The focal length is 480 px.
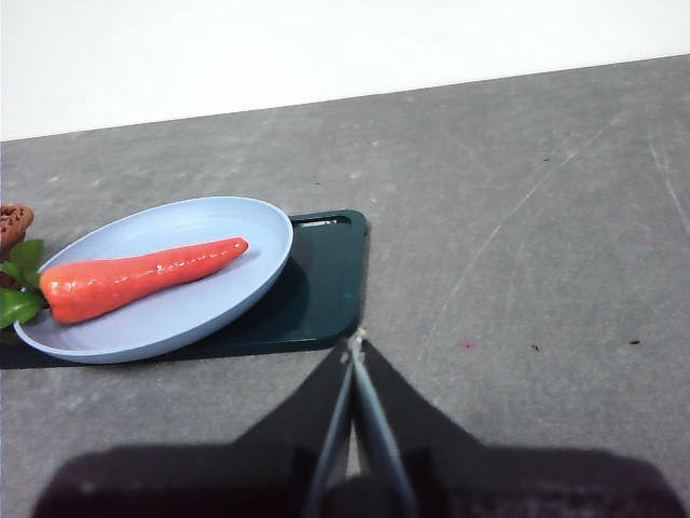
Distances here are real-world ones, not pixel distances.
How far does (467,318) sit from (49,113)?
0.801 meters

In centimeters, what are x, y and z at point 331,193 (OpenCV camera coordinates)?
(-2.2, -6.3, 48.0)

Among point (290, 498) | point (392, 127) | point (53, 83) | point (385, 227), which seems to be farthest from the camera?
point (53, 83)

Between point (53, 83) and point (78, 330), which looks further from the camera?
point (53, 83)

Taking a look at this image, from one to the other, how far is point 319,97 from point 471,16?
0.242 metres

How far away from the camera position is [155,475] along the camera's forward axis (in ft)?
0.175

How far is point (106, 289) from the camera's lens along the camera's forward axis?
33.3 centimetres

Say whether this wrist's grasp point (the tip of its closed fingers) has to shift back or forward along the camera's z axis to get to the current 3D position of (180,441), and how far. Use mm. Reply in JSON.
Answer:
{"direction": "forward", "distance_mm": 140}

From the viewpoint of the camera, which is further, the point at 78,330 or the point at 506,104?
the point at 506,104

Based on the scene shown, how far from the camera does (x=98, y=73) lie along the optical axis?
2.469 feet

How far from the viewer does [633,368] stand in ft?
0.839

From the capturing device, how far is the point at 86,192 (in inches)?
22.81

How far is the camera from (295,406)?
91 millimetres

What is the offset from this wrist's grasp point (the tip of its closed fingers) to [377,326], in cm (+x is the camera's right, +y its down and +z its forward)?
(1.5, 1.5, 19.0)

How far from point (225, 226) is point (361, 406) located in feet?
1.122

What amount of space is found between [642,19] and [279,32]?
0.491 m

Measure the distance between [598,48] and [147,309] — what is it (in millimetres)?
667

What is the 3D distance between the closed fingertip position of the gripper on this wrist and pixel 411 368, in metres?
0.163

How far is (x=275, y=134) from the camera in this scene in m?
0.651

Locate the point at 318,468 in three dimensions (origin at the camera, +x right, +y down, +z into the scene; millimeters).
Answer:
(-6, 34, 77)

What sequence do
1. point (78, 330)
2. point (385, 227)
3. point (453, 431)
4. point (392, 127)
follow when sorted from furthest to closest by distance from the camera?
point (392, 127) → point (385, 227) → point (78, 330) → point (453, 431)

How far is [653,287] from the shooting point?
0.992ft

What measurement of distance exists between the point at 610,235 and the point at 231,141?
0.481 metres

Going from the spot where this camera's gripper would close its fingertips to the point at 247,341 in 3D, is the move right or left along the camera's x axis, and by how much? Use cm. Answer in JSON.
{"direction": "left", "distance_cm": 6.9}

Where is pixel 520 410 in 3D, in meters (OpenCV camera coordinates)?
(0.084, 0.077, 0.246)

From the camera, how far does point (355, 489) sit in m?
0.080

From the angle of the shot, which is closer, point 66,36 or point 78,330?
point 78,330
